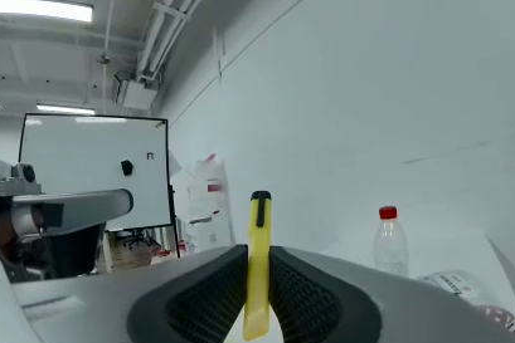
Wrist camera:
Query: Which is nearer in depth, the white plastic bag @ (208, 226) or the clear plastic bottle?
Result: The clear plastic bottle.
